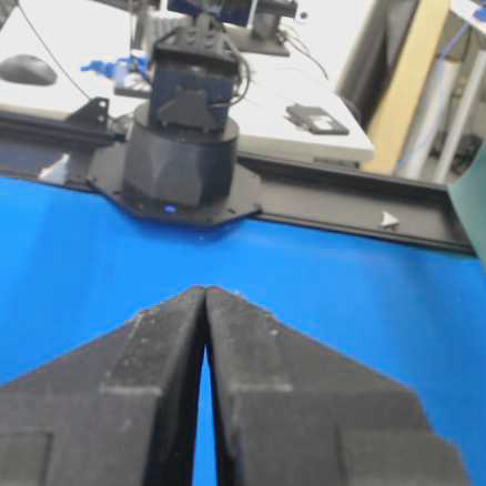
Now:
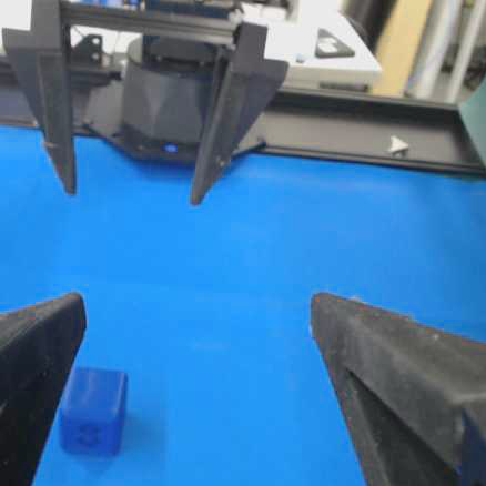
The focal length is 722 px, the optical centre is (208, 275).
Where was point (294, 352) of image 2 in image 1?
hidden
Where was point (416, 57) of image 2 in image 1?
[406, 140]
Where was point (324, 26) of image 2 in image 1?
[320, 104]
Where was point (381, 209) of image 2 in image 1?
[371, 279]
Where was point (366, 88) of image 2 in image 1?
[358, 165]
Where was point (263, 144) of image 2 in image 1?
[259, 211]
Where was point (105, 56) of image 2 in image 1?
[110, 119]
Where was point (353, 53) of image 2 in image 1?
[347, 132]
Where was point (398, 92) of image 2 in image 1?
[389, 171]
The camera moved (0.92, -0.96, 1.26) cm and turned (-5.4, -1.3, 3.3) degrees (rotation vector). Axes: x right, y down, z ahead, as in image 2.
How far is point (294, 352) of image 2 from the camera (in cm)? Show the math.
Same point in image 1: hidden, so can't triangulate
Estimated depth ≈ 56.6 cm
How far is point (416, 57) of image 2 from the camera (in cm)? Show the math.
Same point in image 1: (406, 140)
Lens distortion: small
Corrected for the turn = (406, 140) rotated by (5.4, 1.3, -3.3) degrees = (418, 55)
Shift in x = 418 - 416 = 2 px, too small to triangulate
Estimated depth ≈ 247.8 cm
